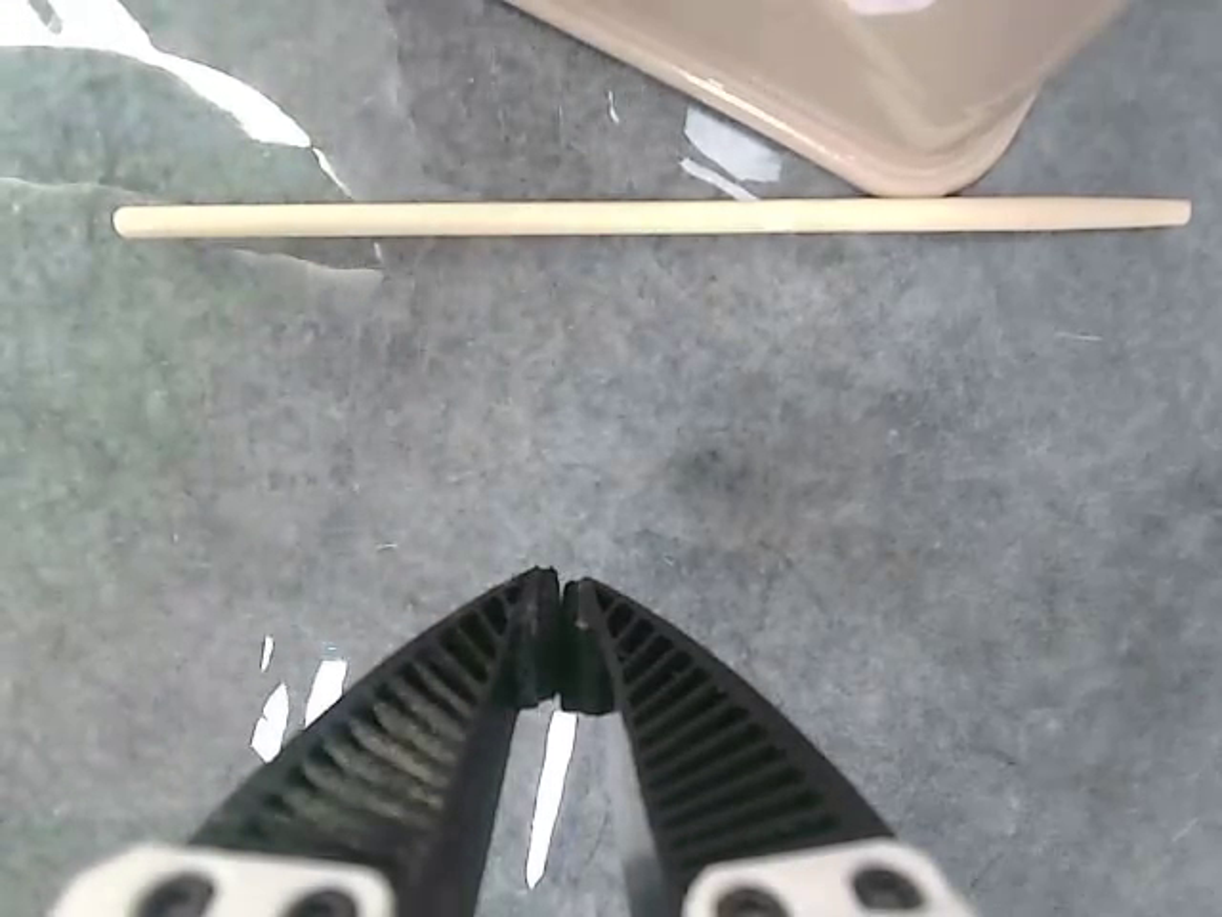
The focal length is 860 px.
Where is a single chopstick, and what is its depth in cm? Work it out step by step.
Position in the image: (650, 218)
Endpoints: (113, 223), (1190, 213)
Apparent size = sqrt((1190 - 113)^2 + (223 - 213)^2) = 1077 px
Real size: about 19.9 cm
Distance from the camera = focal length * real size / apparent size = 860 * 19.9 / 1077 = 15.9 cm
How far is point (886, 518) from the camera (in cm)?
15.8
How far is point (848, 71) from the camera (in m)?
0.149
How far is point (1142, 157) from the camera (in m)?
0.152
